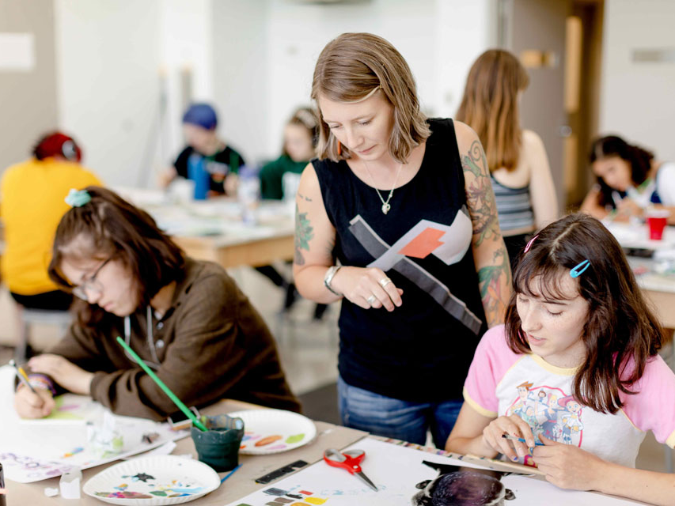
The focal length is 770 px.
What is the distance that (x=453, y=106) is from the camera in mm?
5931

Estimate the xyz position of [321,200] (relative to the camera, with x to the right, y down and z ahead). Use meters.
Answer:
(-0.03, -0.11, 1.61)

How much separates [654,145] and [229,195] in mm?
3107

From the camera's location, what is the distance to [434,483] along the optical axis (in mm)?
1275

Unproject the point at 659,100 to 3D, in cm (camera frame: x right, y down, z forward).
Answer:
(232, -110, 548)

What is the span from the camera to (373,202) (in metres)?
1.56

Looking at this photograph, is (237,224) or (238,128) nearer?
(237,224)

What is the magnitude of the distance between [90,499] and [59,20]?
5936 millimetres

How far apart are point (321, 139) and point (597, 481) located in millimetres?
831

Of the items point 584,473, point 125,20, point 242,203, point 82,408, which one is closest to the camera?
point 584,473

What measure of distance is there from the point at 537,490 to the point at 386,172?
0.68m

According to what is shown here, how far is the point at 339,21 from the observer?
7079 millimetres

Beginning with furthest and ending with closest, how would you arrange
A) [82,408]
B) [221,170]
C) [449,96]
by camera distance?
[449,96], [221,170], [82,408]

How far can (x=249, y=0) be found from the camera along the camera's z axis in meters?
7.27

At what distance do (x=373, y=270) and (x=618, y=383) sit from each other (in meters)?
0.48

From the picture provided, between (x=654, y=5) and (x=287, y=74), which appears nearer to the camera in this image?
(x=654, y=5)

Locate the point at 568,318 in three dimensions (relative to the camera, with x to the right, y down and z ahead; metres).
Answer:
(0.40, 0.11, 1.32)

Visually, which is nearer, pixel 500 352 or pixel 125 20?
pixel 500 352

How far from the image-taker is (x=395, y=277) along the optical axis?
1.58m

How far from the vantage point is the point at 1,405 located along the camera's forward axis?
1.76 metres

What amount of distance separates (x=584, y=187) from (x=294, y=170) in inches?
200

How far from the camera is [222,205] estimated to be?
4.26 meters

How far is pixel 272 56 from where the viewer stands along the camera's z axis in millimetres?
7543
